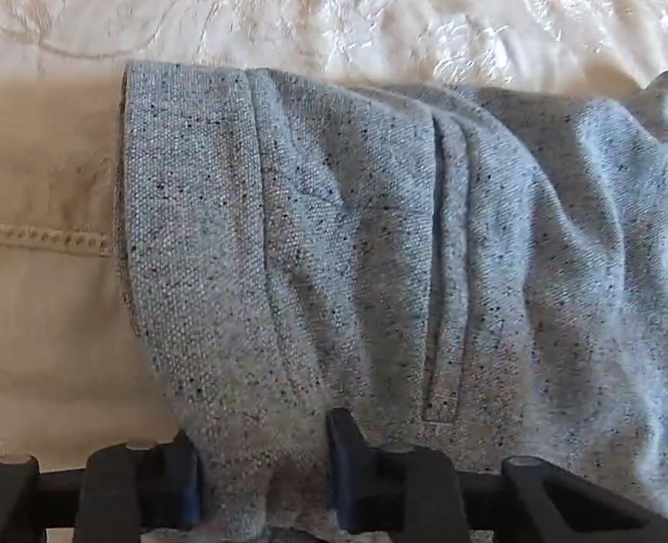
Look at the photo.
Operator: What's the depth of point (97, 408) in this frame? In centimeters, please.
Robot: Point (97, 408) is at a depth of 18.1 cm.
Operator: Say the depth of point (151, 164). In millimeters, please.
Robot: In camera coordinates, point (151, 164) has a depth of 144 mm.
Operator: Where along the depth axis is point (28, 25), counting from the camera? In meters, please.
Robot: From the lens, point (28, 25) is about 0.220 m away.
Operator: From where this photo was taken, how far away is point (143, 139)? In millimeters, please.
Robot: Point (143, 139) has a depth from the camera of 146 mm.
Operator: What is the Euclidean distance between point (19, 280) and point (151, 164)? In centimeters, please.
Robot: Straight-line distance, point (19, 280) to point (151, 164): 8.4 cm.
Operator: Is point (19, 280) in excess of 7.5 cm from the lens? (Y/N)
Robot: Y
